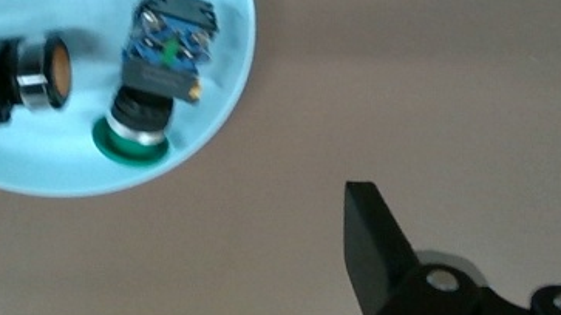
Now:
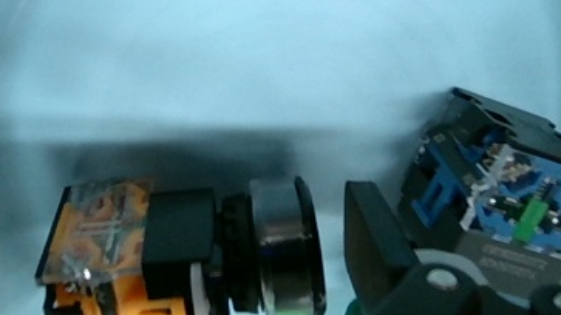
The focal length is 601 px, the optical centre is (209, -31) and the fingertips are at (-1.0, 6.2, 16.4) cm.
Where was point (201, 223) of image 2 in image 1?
out of view
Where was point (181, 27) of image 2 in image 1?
out of view
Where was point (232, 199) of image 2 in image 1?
[14, 46]
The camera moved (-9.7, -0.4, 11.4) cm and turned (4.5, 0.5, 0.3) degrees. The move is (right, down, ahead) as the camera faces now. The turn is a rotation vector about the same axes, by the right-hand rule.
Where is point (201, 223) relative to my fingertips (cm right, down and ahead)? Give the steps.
Match in image 1: out of view, so can't triangulate
Depth by eye: about 14.5 cm
Right of the camera = (x - centre x) * depth / focal length = (201 - 209) * 14.5 / 601 = -0.2 cm
Down from the camera = (y - centre y) * depth / focal length = (223 - (-31)) * 14.5 / 601 = 6.1 cm
From the fingertips = (right, down, depth) - fingertips = (-0.2, 6.1, 14.5) - (-1.0, 6.2, 16.4) = (0.8, -0.1, -1.9) cm
Between the fingers? yes
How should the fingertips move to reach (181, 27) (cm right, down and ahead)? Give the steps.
Match in image 1: out of view, so can't triangulate
Depth by eye: about 15.6 cm
Right of the camera = (x - centre x) * depth / focal length = (181 - 209) * 15.6 / 601 = -0.7 cm
Down from the camera = (y - centre y) * depth / focal length = (27 - (-31)) * 15.6 / 601 = 1.5 cm
From the fingertips = (right, down, depth) - fingertips = (-0.7, 1.5, 15.6) - (-1.0, 6.2, 16.4) = (0.3, -4.7, -0.8) cm
Between the fingers? no
